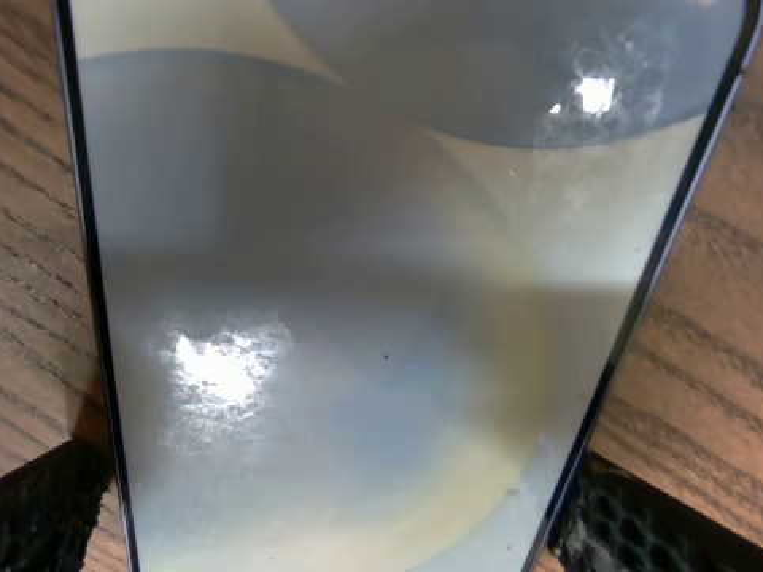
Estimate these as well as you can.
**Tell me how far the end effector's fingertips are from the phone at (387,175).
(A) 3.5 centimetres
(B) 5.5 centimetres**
B

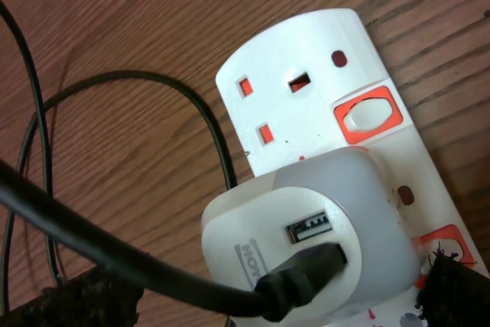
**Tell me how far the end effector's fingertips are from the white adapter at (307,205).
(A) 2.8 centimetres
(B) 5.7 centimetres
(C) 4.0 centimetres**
A

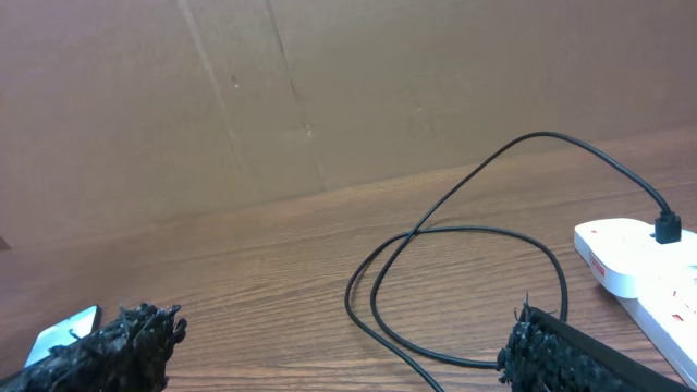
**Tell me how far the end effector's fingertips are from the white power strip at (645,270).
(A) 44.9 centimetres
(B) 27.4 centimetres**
B

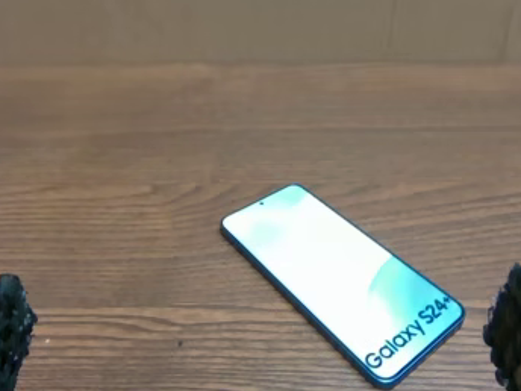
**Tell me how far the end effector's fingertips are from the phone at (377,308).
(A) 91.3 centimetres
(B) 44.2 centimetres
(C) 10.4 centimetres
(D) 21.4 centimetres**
D

